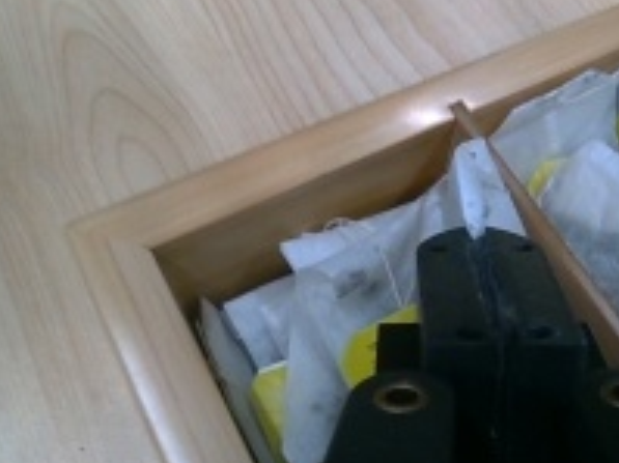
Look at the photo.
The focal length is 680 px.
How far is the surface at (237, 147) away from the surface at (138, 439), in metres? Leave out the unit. 0.095
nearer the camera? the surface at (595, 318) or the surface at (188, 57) surface at (595, 318)
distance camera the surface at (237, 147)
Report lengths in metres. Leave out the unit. 0.228
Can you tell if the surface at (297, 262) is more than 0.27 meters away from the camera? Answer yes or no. No
